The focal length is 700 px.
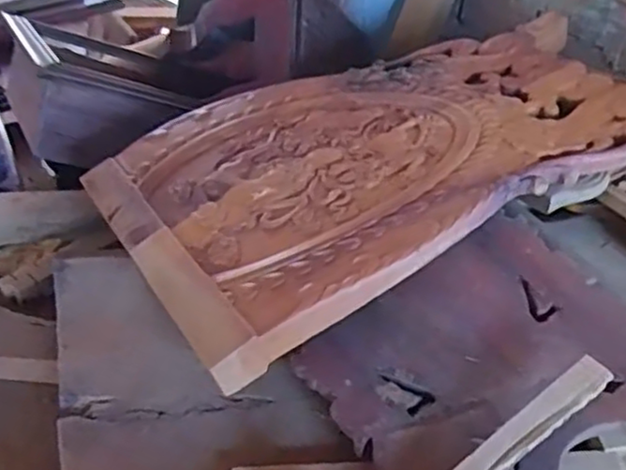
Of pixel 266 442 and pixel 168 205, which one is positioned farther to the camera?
pixel 168 205

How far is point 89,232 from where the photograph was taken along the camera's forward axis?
812mm

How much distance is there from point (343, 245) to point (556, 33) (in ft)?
1.693

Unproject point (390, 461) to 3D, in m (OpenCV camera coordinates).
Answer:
(0.061, 0.180, 0.539)

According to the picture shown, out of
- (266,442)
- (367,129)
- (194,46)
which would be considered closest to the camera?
(266,442)

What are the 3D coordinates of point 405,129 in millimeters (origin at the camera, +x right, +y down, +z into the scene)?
(96, -108, 739)

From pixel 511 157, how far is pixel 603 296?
161mm

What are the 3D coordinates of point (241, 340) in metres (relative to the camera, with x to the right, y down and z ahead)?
(-0.056, 0.082, 0.534)

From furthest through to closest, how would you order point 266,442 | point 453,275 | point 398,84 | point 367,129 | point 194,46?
point 194,46
point 398,84
point 367,129
point 453,275
point 266,442

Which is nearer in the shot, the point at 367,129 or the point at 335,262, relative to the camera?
the point at 335,262

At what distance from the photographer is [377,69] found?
86.9cm

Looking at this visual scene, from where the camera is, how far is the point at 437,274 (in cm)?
64.6

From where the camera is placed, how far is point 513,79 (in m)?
0.853

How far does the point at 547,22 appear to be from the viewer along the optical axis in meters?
0.925

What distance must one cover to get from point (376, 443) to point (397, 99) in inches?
16.04

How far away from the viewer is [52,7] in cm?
146.3

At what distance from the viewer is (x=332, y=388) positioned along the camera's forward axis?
1.916 feet

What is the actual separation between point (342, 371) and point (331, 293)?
7.9 cm

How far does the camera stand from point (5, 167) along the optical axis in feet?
3.030

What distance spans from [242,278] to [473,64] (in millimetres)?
470

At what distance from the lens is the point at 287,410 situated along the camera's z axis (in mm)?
605

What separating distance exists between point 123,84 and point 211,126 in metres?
0.238
